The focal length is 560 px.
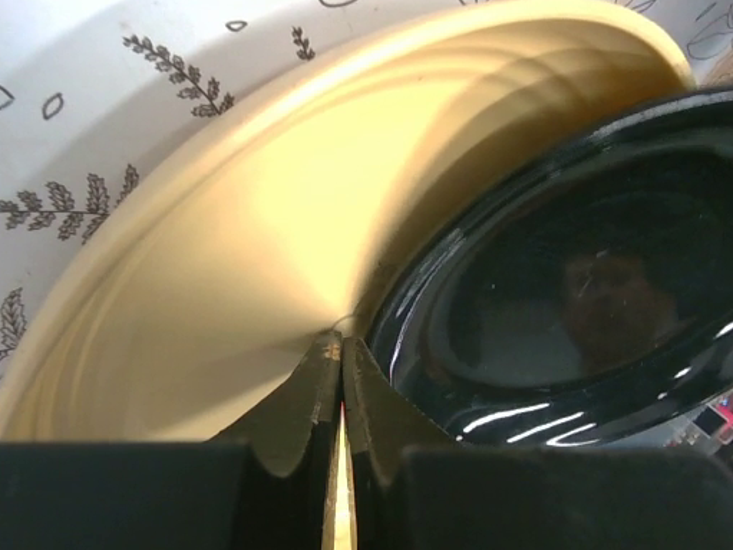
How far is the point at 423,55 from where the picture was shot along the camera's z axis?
0.106 meters

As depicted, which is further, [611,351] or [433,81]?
[611,351]

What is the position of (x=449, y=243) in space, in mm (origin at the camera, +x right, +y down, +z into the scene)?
(19, -7, 130)

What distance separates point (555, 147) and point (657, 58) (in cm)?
2.5

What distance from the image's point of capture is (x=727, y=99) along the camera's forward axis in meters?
0.115

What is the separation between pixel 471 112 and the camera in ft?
0.410

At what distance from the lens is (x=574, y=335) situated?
0.572 feet

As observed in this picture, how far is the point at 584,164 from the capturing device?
127 millimetres

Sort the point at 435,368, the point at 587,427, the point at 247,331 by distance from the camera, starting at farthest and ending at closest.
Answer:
the point at 587,427
the point at 435,368
the point at 247,331

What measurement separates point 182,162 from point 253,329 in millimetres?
58

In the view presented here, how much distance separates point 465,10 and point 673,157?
3.09 inches

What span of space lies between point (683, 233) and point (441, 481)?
15.0cm

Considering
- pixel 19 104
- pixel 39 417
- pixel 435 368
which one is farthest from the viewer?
pixel 435 368

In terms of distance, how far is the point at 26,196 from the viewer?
0.087m

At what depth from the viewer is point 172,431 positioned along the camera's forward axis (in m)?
0.132

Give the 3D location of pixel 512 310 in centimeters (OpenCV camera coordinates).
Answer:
(4.1, 1.0, 16.1)

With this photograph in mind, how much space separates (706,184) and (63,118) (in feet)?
0.473

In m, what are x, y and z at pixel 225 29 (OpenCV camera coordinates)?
(-0.023, -0.040, 0.090)

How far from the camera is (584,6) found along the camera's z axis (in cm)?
9.2

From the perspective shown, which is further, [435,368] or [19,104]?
[435,368]

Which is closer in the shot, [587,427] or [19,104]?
[19,104]

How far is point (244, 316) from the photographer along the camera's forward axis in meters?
0.124

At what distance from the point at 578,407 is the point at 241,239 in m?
0.138
